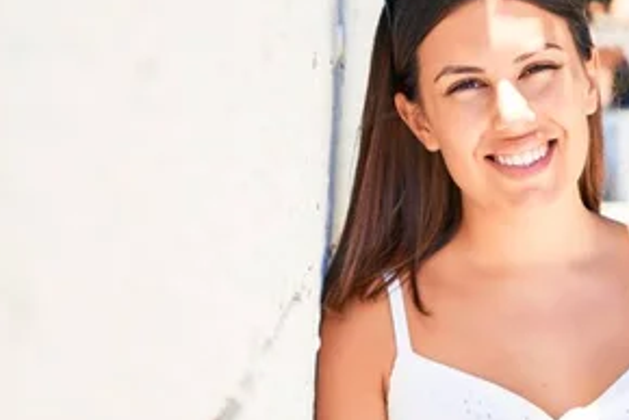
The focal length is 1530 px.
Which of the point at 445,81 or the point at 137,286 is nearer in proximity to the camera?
the point at 137,286

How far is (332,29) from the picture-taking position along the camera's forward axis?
2123 millimetres

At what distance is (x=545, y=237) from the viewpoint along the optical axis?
1979 mm

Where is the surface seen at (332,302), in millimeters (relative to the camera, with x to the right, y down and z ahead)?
(23, 117, 1931)

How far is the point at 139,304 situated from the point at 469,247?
1232 millimetres

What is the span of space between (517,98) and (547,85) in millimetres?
64

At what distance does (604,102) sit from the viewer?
222 centimetres

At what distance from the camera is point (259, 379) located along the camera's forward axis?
1.27 m

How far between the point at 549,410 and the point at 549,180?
0.29 metres

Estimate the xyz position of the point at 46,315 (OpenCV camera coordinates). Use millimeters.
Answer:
(-111, 44, 633)

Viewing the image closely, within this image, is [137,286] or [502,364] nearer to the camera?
[137,286]

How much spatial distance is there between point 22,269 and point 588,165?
5.66 feet

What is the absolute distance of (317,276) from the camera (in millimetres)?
1891

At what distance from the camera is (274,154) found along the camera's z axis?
1.37m

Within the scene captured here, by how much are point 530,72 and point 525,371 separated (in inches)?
14.4

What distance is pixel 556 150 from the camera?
6.23ft

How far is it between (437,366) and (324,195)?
35cm

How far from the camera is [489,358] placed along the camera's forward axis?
1.85 meters

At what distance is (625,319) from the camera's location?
1.91 m

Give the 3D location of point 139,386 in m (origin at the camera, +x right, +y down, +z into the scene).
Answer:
(-0.09, 0.09, 0.80)
